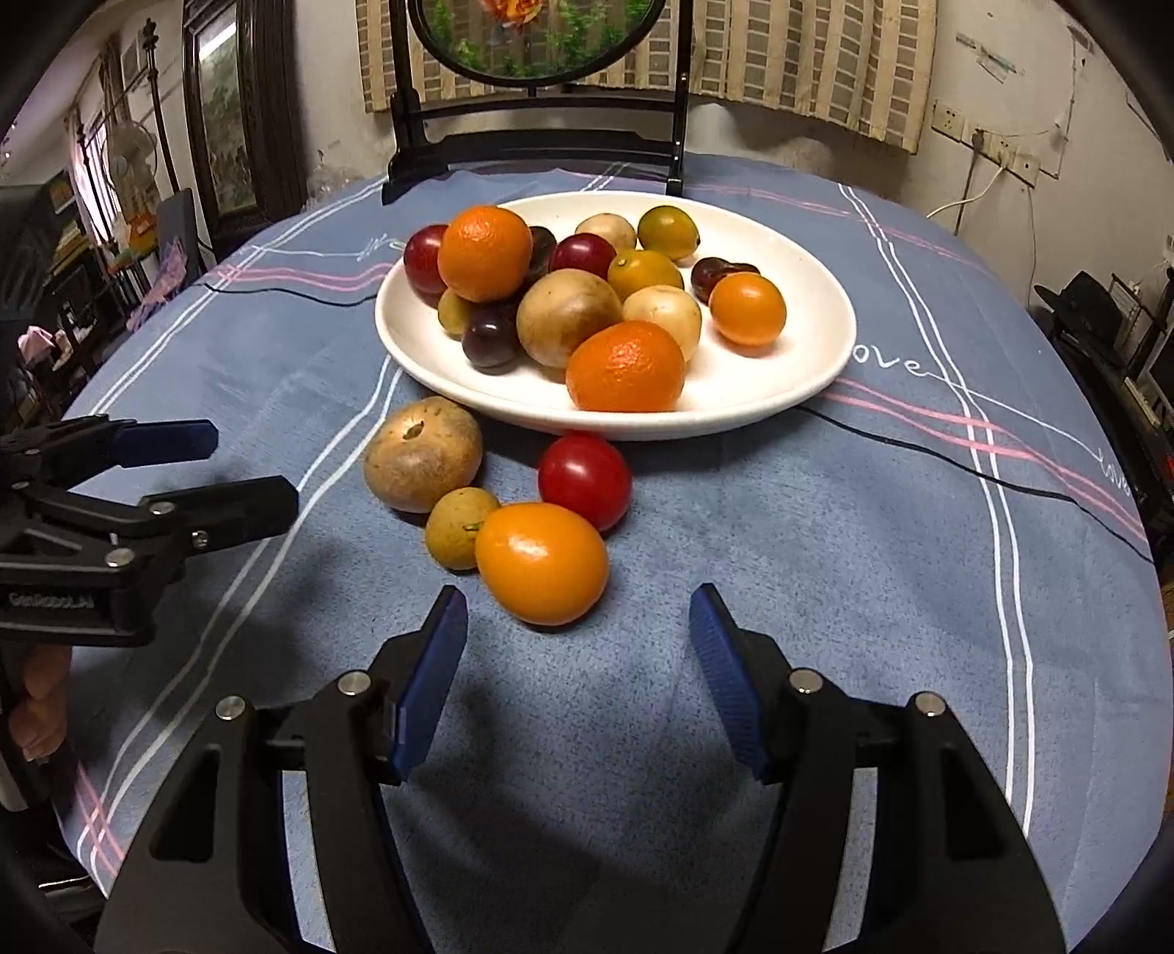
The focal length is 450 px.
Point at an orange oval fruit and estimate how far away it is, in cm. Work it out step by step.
Pixel: (540, 558)
Opposite edges: (477, 563), (608, 563)
Size in the image = 608 - 477 = 131 px
Real size ≈ 3.6 cm
Depth = focal length · real size / size in the image = 450 · 3.6 / 131 = 12.4 cm
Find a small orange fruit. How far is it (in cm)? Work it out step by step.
Pixel: (629, 365)
Opposite edges: (567, 366), (684, 366)
Size in the image = 684 - 567 = 117 px
Real size ≈ 4.2 cm
Depth = focal length · real size / size in the image = 450 · 4.2 / 117 = 16.2 cm
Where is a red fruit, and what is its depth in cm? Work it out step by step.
Pixel: (585, 475)
Opposite edges: (544, 454), (630, 500)
Size in the image = √((630 - 544)² + (500 - 454)²) = 98 px
Real size ≈ 3.1 cm
Depth = focal length · real size / size in the image = 450 · 3.1 / 98 = 14.2 cm
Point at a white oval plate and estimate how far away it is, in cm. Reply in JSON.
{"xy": [731, 389], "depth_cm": 19.1}
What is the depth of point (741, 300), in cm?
19.0
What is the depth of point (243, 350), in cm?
24.0
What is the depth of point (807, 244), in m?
0.309
